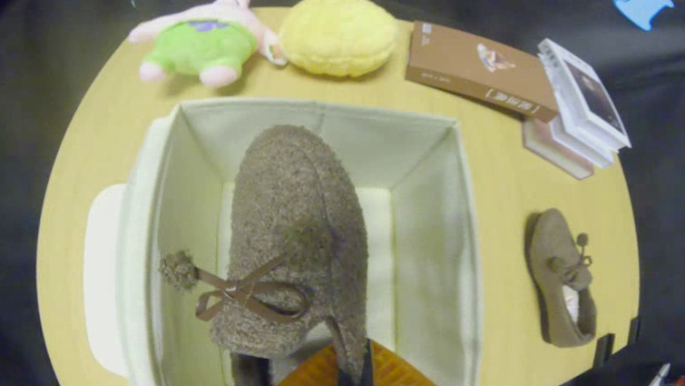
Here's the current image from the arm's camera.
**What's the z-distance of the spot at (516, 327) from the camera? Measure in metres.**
About 0.319 m

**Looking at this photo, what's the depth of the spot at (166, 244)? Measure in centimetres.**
About 16.6 cm

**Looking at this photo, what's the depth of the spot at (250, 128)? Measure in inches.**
About 8.4 in

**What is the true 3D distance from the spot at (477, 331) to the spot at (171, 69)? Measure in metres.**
About 0.463 m

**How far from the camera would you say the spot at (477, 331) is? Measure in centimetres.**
About 15.0 cm

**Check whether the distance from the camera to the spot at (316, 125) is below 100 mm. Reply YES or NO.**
NO

